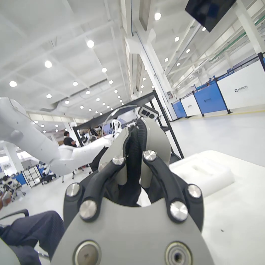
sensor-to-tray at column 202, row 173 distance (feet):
1.3
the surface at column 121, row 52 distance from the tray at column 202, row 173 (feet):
15.3
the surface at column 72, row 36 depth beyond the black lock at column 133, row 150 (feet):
8.9
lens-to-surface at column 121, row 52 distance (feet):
13.2
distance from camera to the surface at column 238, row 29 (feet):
10.4
